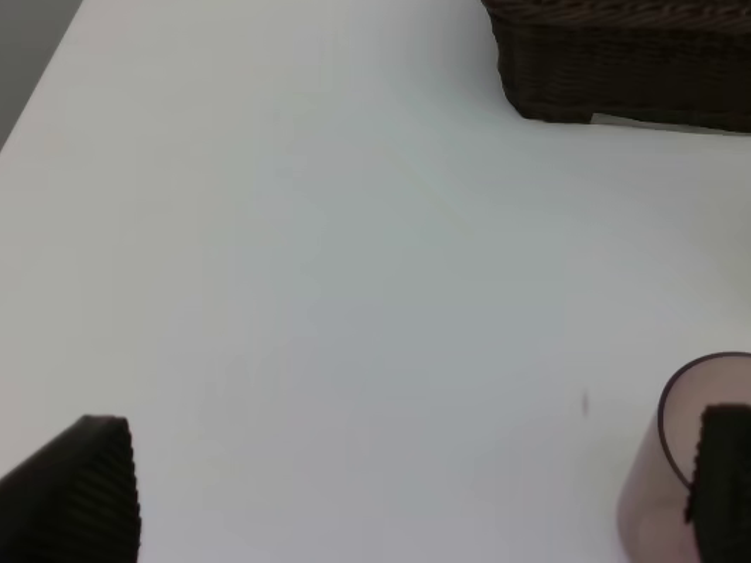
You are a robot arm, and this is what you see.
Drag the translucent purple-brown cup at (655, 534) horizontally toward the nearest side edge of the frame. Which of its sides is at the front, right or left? right
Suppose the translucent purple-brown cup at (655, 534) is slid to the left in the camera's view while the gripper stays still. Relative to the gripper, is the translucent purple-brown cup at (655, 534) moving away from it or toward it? toward it
